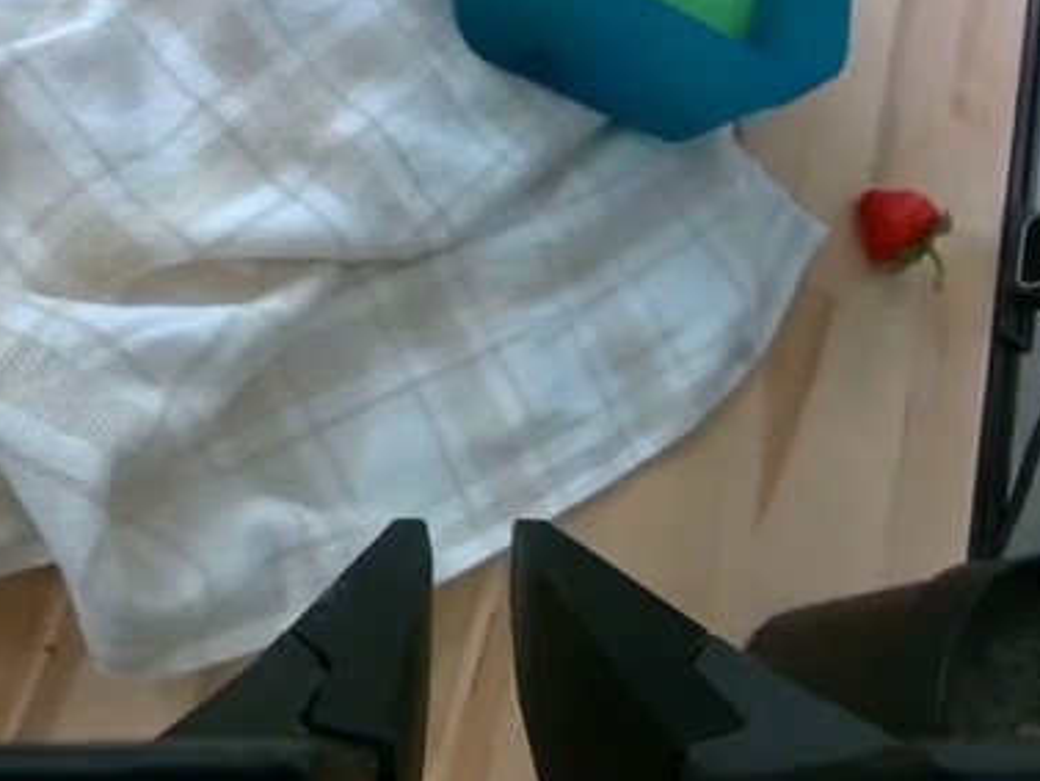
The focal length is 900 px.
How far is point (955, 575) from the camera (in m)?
0.283
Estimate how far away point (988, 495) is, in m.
0.421
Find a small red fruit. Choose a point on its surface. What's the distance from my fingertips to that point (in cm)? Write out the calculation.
Where the fingertips would meet: at (485, 566), depth ≈ 11.0 cm
Small red fruit: at (903, 222), depth ≈ 40.0 cm
Ahead = object depth − fingertip depth = 40.0 − 11.0 = 29.0 cm
Right of the fingertips ≈ 21.5 cm
Down from the fingertips ≈ -10.4 cm
Total distance = √(ahead² + right² + down²) = √(29.0² + 21.5² + (-10.4)²) = 37.6 cm
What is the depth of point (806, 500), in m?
0.374
